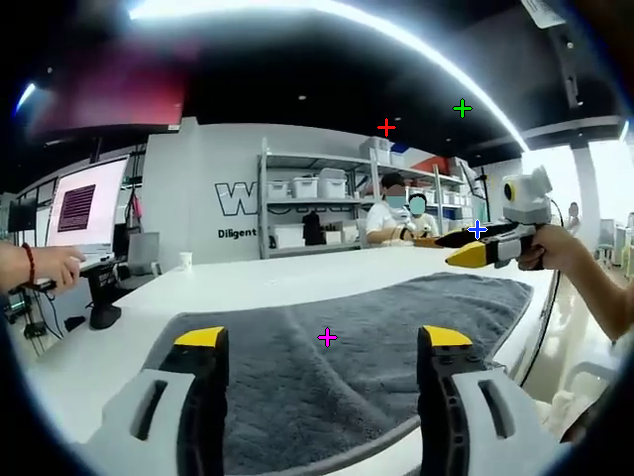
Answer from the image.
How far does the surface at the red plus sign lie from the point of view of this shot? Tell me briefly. Approximately 320.9 cm.
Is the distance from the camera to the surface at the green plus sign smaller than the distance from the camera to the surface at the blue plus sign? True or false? False.
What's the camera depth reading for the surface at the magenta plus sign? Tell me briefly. Looks like 27.6 cm.
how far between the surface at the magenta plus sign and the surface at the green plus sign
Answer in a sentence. That's roughly 394.3 cm.
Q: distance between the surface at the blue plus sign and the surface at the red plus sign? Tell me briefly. Around 362.9 cm.
